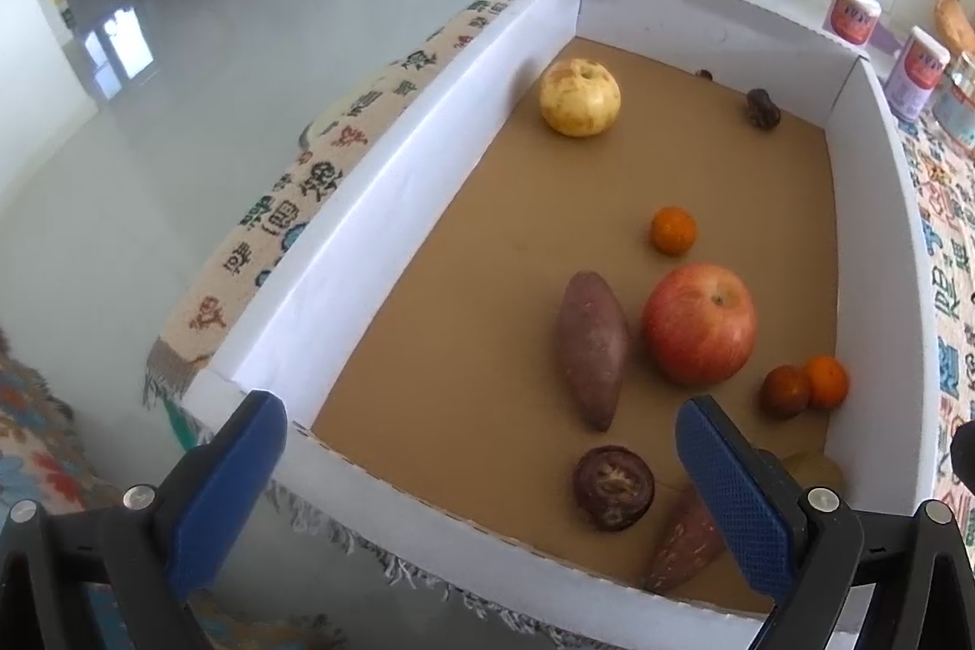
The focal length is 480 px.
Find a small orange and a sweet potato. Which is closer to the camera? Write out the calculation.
Small orange: pixel (675, 229), depth: about 28.5 cm
Sweet potato: pixel (593, 336), depth: about 23.3 cm
Compare the depths: 23.3 < 28.5
Closer: sweet potato
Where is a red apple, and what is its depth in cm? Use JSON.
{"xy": [700, 323], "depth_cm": 21.6}
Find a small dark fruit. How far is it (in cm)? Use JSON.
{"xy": [614, 483], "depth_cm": 20.2}
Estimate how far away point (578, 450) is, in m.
0.232
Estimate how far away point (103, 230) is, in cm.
106.0
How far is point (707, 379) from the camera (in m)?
0.222
